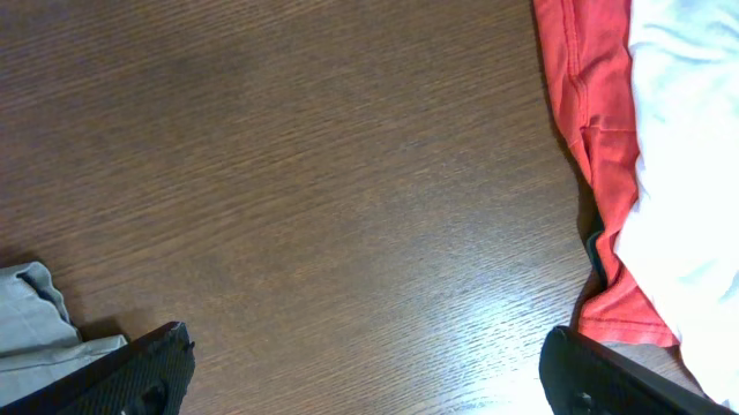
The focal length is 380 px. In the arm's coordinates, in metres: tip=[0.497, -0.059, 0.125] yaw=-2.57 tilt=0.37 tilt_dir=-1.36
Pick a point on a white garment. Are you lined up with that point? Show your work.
White garment: at (678, 241)
Where the gripper would land: (337, 246)
Gap right in the picture: about 0.212 m
Gap up in the picture: about 0.002 m
Picture right, in the arm's axes = (cos(yaw), sin(yaw)) = (cos(-2.57), sin(-2.57)) = (-0.841, -0.541)
Picture up, in the arm's axes = (-sin(yaw), cos(yaw)) = (0.541, -0.841)
Move = gap right * picture right + gap up * picture up = 0.212 * (-0.841, -0.541) + 0.002 * (0.541, -0.841) = (-0.177, -0.116) m
Goal = tip + move = (0.497, -0.059) + (-0.177, -0.116) = (0.320, -0.175) m
Distance to move = sqrt((-0.177)^2 + (-0.116)^2) = 0.212 m
Lined up (within 0.02 m)? 0.212 >= 0.02, so no
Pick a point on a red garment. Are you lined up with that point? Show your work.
Red garment: at (583, 24)
Where the gripper would land: (337, 246)
Gap right in the picture: about 0.148 m
Gap up in the picture: about 0.133 m
Picture right, in the arm's axes = (cos(yaw), sin(yaw)) = (cos(-2.57), sin(-2.57)) = (-0.841, -0.541)
Picture up, in the arm's axes = (-sin(yaw), cos(yaw)) = (0.541, -0.841)
Move = gap right * picture right + gap up * picture up = 0.148 * (-0.841, -0.541) + 0.133 * (0.541, -0.841) = (-0.053, -0.192) m
Goal = tip + move = (0.497, -0.059) + (-0.053, -0.192) = (0.444, -0.251) m
Distance to move = sqrt((-0.053)^2 + (-0.192)^2) = 0.199 m
Lined up (within 0.02 m)? 0.199 >= 0.02, so no
